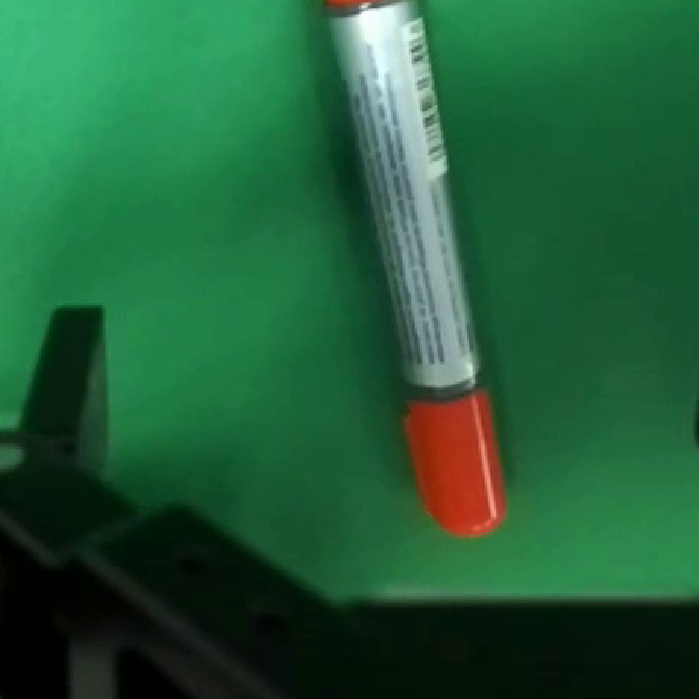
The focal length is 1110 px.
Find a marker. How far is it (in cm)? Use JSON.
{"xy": [375, 21], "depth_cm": 21.5}
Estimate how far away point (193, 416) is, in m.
0.251
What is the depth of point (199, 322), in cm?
24.5
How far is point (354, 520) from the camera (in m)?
0.261
